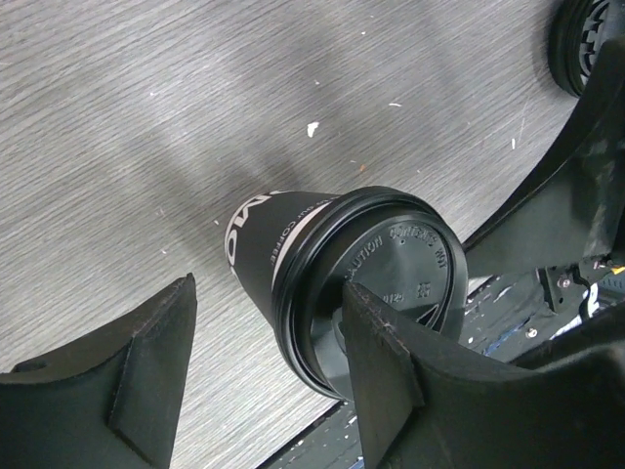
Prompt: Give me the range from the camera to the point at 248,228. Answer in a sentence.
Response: The distance between the lens and the point at 248,228 is 8.1 inches.

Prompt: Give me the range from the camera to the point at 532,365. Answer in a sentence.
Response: The distance between the lens and the point at 532,365 is 6.1 inches.

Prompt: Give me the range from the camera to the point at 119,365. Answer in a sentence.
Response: The distance between the lens and the point at 119,365 is 2.9 inches.

